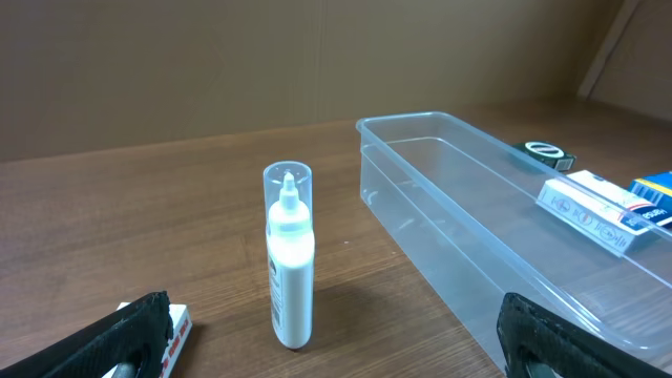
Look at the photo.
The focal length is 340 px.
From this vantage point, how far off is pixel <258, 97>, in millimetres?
577 millimetres
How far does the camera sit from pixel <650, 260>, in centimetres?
25.9 centimetres
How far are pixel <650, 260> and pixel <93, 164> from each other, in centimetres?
63.7 centimetres
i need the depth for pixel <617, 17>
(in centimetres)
82.2 centimetres
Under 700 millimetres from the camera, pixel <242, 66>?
yes
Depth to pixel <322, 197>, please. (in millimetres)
435 millimetres
